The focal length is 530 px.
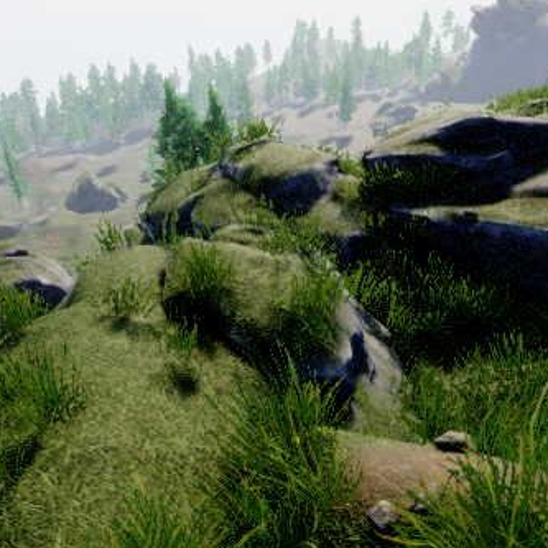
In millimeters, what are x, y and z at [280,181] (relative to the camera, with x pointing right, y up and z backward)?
(41, 1835, -11405)

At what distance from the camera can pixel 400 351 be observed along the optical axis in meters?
9.25

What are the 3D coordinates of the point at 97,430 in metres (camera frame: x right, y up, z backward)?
(-1.49, -1.32, -4.14)

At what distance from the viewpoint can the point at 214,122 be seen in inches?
1567

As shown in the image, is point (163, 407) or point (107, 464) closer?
point (107, 464)

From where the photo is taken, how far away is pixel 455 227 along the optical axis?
10.5 m

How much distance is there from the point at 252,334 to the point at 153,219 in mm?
8460

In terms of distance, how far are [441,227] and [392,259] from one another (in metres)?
1.01

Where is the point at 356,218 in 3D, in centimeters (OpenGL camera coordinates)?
(162, 109, -1171)

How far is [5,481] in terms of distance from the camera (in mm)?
3519

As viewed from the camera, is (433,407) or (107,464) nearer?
(107,464)

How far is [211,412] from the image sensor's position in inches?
195

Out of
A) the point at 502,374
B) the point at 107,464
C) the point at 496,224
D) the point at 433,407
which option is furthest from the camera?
the point at 496,224

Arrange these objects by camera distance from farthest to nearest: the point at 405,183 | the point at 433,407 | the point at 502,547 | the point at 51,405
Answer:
1. the point at 405,183
2. the point at 433,407
3. the point at 51,405
4. the point at 502,547

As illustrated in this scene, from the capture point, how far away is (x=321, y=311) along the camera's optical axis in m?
6.50

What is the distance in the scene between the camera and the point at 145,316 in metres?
6.31

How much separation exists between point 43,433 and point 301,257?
15.4 ft

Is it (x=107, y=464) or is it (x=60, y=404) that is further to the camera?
(x=60, y=404)

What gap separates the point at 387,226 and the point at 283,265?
4.67 metres

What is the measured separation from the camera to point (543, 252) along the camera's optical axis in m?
9.50

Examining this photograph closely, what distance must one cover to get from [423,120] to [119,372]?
744 inches

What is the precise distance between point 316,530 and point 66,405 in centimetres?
229

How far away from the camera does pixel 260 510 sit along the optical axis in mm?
3500
